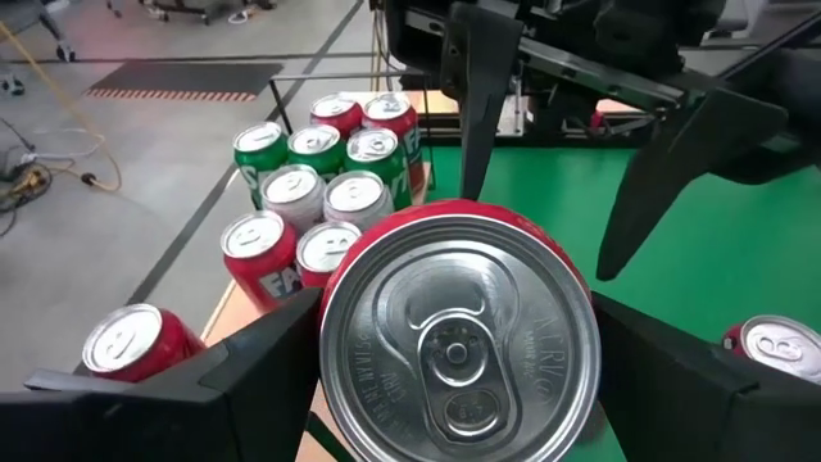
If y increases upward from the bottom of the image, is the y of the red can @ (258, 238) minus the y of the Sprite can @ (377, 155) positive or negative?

Negative.

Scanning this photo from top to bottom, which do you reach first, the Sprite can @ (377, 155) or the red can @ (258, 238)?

The Sprite can.

